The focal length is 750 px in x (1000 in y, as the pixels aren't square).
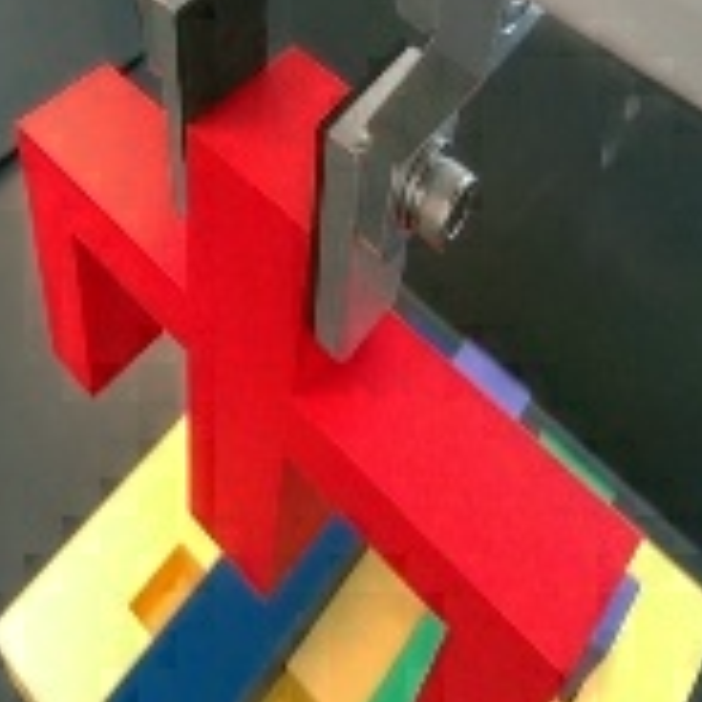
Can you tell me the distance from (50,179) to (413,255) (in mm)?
328

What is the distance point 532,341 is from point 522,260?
0.127 feet

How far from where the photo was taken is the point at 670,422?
0.42m

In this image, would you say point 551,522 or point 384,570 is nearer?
point 551,522

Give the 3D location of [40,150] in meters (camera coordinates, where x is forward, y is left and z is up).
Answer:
(0.181, 0.078, 0.038)

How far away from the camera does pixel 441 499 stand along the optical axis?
0.15 metres

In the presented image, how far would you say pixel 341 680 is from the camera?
30.8cm

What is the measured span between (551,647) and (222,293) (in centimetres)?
8.0

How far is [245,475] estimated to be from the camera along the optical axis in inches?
7.00

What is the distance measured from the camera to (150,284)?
0.562 feet

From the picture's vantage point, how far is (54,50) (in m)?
0.51

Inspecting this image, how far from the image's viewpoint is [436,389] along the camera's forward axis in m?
0.16

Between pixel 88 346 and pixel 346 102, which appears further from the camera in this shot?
pixel 88 346

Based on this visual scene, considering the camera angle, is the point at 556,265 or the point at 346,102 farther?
the point at 556,265

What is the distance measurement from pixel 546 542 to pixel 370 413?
38 mm

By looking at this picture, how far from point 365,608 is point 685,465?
0.20 m

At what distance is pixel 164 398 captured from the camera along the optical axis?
0.42m

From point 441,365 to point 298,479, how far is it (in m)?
0.04

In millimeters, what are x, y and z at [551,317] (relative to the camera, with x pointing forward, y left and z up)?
(444, -112, 14)

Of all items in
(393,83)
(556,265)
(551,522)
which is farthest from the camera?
(556,265)

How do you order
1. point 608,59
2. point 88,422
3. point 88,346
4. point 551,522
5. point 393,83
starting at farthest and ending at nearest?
point 88,422 > point 608,59 > point 88,346 > point 551,522 > point 393,83

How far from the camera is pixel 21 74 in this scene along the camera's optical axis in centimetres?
49.0

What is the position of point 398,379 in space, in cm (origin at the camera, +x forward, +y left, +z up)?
(15.8, -0.9, -0.5)
